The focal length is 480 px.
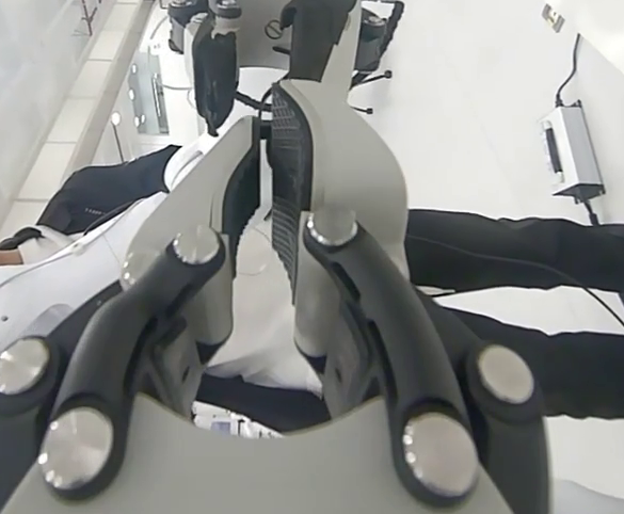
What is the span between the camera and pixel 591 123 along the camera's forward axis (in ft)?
4.708

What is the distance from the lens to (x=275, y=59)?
197mm

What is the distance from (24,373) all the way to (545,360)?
36.83 inches

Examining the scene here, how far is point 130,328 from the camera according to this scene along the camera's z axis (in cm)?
7.4

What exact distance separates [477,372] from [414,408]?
14 mm

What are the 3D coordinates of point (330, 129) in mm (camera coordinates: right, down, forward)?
(4, -28, 101)

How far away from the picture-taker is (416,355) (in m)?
0.076

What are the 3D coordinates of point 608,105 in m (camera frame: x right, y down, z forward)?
(0.827, -0.436, 1.354)

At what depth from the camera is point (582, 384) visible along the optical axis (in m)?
0.897

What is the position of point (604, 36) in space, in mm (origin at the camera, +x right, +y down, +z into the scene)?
(262, -198, 415)

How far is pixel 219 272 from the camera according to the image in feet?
0.280

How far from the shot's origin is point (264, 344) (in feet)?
2.391

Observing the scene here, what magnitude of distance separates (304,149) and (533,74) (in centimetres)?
186.6

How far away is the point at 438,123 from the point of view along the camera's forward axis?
251.4cm

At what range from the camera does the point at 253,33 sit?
18.7 centimetres

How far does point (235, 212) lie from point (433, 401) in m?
0.052
